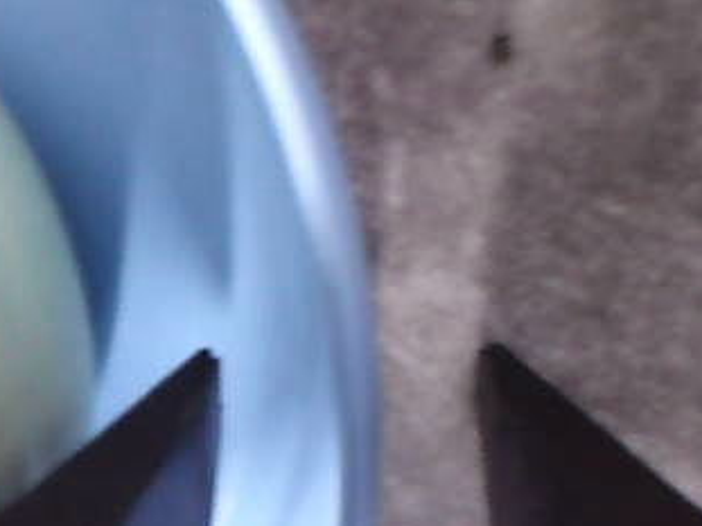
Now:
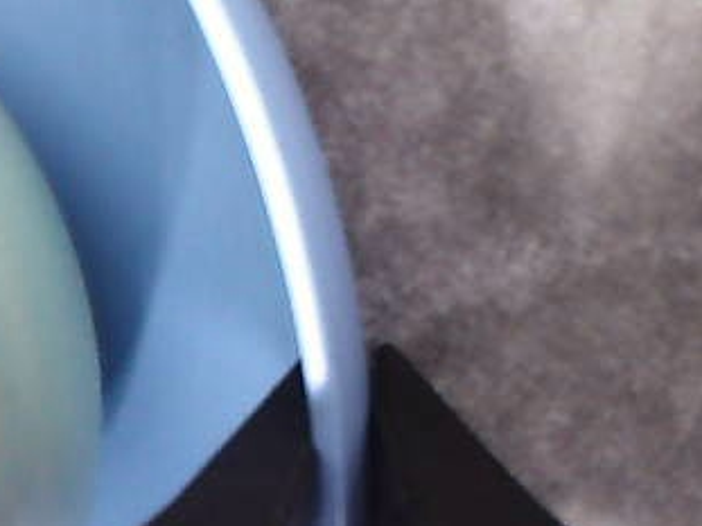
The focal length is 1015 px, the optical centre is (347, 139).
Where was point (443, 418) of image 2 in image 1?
on the gripper
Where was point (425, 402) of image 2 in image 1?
on the gripper
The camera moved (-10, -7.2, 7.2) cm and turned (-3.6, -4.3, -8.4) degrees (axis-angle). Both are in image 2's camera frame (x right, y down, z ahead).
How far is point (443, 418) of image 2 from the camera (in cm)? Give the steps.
Match in image 1: it moves with the camera, so can't triangulate
Depth ≈ 10.0 cm
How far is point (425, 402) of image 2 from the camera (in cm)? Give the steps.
Match in image 1: it moves with the camera, so can't triangulate
Depth ≈ 10.3 cm
